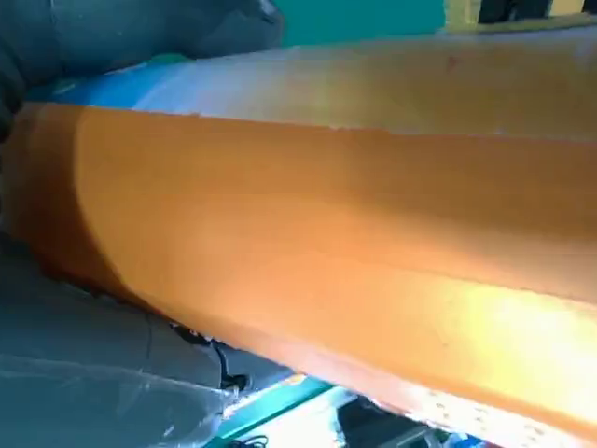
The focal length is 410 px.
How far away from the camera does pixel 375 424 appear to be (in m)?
0.84

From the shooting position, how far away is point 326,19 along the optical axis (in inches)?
9.35

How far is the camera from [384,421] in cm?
83.4

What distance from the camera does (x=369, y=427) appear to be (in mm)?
846

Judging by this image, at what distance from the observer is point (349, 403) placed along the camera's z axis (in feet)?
2.94

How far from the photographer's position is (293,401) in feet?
2.44

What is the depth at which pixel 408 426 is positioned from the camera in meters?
0.82
